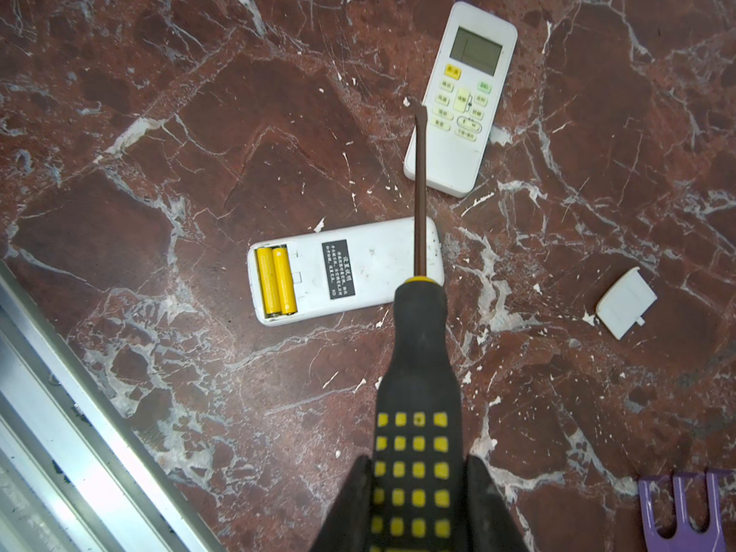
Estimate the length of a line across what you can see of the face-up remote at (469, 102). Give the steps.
Real size ≈ 5.4 cm
Endpoints: (426, 89), (495, 110)
Size in pixels = √((495 - 426)² + (110 - 89)²) = 72 px
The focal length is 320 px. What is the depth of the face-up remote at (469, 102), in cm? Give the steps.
Depth = focal length × real size / size in pixels = 320 × 5.4 / 72 = 24.0 cm
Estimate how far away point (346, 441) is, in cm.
23.5
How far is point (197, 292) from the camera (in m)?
0.228
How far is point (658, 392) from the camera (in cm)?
26.6
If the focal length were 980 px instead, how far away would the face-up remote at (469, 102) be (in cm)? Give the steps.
Depth = focal length × real size / size in pixels = 980 × 5.4 / 72 = 73.5 cm
